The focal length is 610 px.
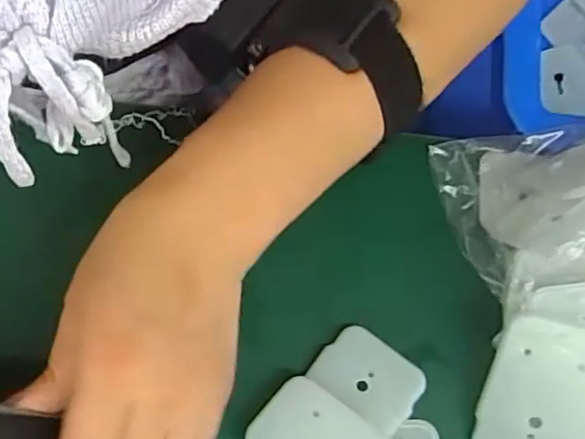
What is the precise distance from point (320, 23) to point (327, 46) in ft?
0.040

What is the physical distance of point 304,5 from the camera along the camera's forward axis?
0.260 metres

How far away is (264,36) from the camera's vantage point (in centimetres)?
26.5

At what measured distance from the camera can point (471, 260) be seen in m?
0.316

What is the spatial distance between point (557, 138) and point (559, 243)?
64mm

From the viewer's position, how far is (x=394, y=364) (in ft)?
0.930

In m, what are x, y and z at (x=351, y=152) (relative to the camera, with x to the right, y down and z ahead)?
(0.022, -0.026, 0.261)

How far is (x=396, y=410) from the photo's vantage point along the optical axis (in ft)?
0.904

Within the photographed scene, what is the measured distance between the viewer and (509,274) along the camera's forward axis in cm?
30.2

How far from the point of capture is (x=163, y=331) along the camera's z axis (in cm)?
20.5

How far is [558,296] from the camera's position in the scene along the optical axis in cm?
28.4

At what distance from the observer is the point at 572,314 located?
0.283 meters

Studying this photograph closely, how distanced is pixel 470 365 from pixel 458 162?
0.102m

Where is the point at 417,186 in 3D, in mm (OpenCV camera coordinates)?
(60, -15, 326)

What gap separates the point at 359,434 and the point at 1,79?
19.7 centimetres

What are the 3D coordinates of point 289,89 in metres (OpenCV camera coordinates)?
(-0.003, -0.049, 0.242)

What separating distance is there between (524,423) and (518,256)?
73 millimetres
